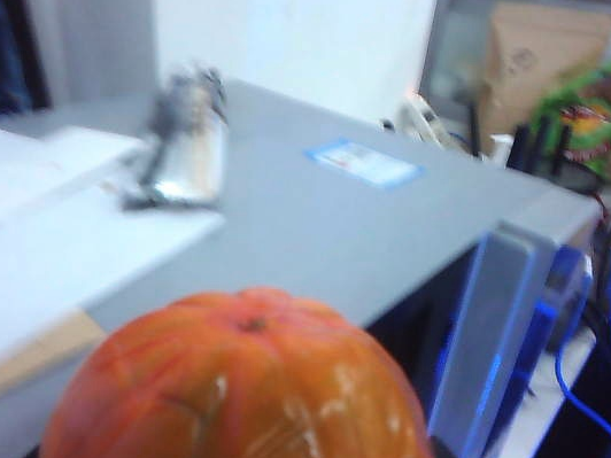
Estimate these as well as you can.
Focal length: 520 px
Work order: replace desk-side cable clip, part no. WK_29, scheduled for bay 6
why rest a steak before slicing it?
Resting lets the juices settle so less runs out when you cut it.

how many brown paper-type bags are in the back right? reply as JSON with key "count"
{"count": 1}

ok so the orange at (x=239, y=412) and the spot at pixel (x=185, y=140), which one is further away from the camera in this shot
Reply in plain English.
Between the orange at (x=239, y=412) and the spot at pixel (x=185, y=140), the object deeper in the scene is the spot at pixel (x=185, y=140).

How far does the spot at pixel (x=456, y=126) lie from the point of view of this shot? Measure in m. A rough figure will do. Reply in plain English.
Looking through the camera, the spot at pixel (x=456, y=126) is about 1.11 m away.

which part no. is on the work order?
The part number is WK_29.

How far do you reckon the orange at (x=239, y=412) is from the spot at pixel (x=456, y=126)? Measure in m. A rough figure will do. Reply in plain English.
The distance from the orange at (x=239, y=412) to the spot at pixel (x=456, y=126) is 1.12 m.

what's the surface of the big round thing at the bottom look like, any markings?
It's shiny, with pale glare spots and thin darker lines on its skin.

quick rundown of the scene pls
A blurry view of a grey desk with a large orange-red, fruit-like object close to the camera. White sheets and a silvery item sit on the left, and a small blue-edged white card lies further back. On the right there's a blue-lit panel, some cables and a brown bag next to green packaging.

